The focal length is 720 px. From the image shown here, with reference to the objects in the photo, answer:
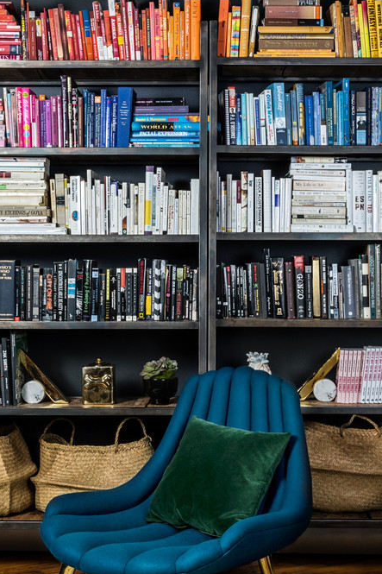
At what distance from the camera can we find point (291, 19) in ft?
10.2

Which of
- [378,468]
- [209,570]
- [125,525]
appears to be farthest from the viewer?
[378,468]

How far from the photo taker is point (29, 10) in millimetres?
3205

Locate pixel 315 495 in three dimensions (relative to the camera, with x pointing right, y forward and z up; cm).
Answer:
(53, 308, -89)

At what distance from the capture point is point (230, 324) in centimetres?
310

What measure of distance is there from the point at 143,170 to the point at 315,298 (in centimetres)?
103

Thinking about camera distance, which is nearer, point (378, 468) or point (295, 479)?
point (295, 479)

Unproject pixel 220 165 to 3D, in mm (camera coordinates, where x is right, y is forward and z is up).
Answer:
(141, 3447, 581)

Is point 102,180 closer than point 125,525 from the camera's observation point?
No

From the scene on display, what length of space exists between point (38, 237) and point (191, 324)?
762 mm

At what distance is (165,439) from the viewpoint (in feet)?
9.04

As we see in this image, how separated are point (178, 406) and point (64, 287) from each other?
79 cm

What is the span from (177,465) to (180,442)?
5.2 inches

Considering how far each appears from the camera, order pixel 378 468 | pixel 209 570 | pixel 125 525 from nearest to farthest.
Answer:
pixel 209 570 < pixel 125 525 < pixel 378 468

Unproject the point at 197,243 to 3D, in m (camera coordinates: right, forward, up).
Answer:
(0.03, 3.37, 0.20)

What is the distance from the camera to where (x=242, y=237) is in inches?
122

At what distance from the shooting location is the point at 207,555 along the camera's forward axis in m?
2.05

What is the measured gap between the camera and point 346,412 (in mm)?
3068

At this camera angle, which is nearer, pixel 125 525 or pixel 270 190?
pixel 125 525

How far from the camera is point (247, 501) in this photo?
2.33 metres

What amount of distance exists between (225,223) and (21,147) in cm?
95

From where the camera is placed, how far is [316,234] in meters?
3.11

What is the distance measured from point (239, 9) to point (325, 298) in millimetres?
1312
